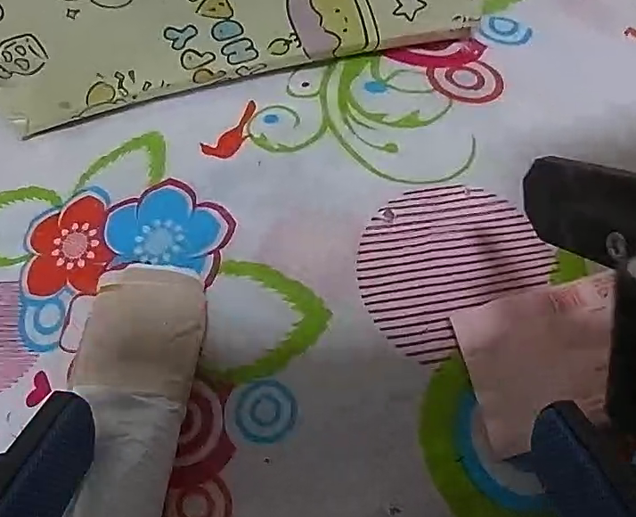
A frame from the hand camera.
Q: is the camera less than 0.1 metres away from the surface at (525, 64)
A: no
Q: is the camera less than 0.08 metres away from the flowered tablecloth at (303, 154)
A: no
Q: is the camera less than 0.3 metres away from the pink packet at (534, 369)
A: yes
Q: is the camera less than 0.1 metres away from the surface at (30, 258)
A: no
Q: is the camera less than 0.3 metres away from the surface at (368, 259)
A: yes
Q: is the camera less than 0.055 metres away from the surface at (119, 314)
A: no
